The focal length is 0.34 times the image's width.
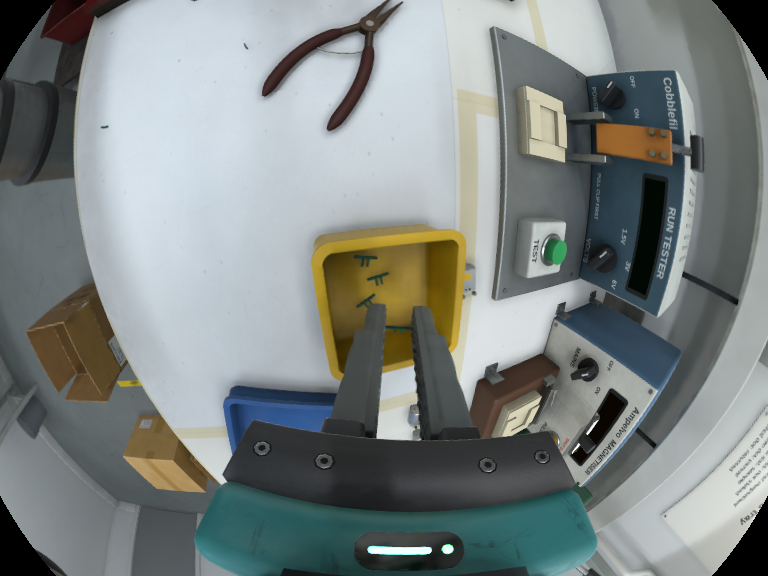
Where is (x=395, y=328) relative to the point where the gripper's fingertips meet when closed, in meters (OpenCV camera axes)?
(-0.002, 0.008, -0.001)

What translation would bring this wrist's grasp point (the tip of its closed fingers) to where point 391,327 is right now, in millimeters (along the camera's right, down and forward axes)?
(-5, 7, -1)

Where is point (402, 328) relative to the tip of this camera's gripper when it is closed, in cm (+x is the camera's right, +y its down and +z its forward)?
(0.2, 0.8, -0.1)

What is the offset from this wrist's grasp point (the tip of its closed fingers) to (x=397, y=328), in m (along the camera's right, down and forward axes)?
(-0.001, 0.008, -0.001)

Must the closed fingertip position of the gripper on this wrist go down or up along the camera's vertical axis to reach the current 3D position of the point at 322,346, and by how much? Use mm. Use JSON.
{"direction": "down", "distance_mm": 28}

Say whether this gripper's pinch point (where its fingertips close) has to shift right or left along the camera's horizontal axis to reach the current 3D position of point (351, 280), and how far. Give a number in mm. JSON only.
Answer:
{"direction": "left", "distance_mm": 32}

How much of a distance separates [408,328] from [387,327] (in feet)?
0.044

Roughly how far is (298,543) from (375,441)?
0.101ft

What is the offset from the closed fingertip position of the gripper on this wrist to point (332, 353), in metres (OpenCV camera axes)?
(-0.040, 0.021, -0.014)

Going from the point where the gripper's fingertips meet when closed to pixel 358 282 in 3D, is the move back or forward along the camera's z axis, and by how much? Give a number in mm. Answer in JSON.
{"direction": "forward", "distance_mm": 20}

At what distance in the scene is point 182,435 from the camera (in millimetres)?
190

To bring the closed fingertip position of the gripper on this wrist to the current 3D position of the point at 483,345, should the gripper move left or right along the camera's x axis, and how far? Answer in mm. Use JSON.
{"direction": "right", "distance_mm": 95}

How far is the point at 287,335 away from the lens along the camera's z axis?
0.617 ft

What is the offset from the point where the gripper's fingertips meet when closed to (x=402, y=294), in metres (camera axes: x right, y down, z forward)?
(0.005, -0.013, 0.034)

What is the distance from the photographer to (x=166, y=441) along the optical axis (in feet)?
2.604

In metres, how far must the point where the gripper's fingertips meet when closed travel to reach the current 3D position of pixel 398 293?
0.036

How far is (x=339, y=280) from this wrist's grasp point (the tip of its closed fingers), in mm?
49

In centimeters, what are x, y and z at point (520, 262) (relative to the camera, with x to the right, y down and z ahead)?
(11.9, -2.2, 20.8)

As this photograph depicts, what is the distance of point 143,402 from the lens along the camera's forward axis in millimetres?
881
